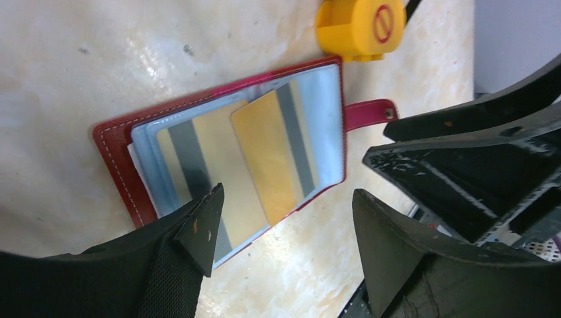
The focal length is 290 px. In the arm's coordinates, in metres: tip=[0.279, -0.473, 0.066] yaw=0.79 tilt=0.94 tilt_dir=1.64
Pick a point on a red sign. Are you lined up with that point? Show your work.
Red sign: at (382, 28)
Spot straight below the gripper: (247, 181)
Offset right in the picture ≈ 0.093 m
Offset up in the picture ≈ 0.096 m
Picture right, in the arm's axes = (cos(yaw), sin(yaw)) = (cos(0.79), sin(0.79)) = (0.704, 0.710)
Picture up, in the arm's axes = (-sin(yaw), cos(yaw)) = (-0.710, 0.704)
Move = offset right × picture right + offset up × picture up = 0.093 × (0.704, 0.710) + 0.096 × (-0.710, 0.704) = (-0.003, 0.134) m
New position = tip + move = (0.279, -0.473) + (-0.003, 0.134) = (0.276, -0.339) m
Distance to move = √((-0.003)² + 0.134²) = 0.134 m
Lined up (within 0.02 m)? 0.134 ≥ 0.02, so no
